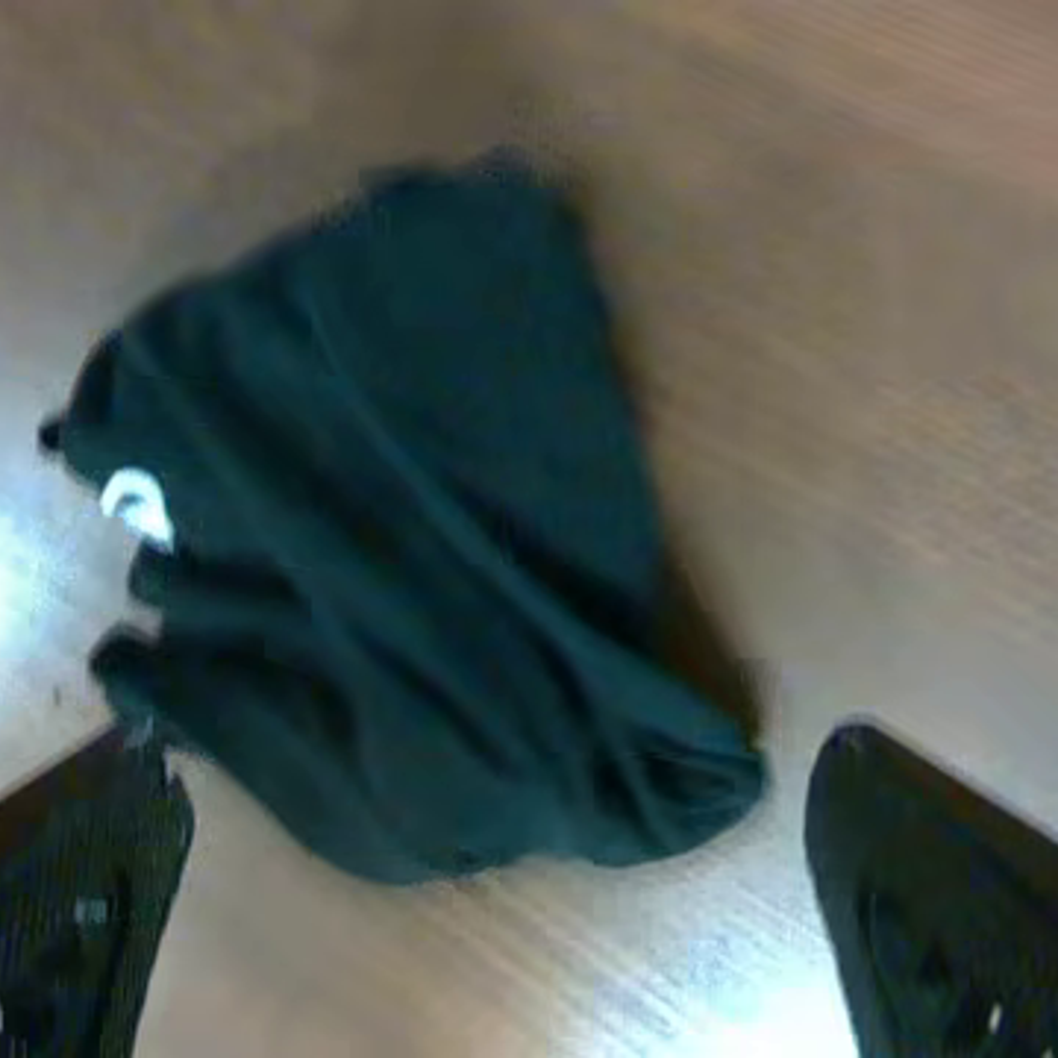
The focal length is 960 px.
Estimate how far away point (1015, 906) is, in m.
0.061
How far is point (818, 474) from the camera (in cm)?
26.0
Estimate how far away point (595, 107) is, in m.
0.266
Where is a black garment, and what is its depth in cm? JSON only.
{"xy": [360, 395], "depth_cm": 23.5}
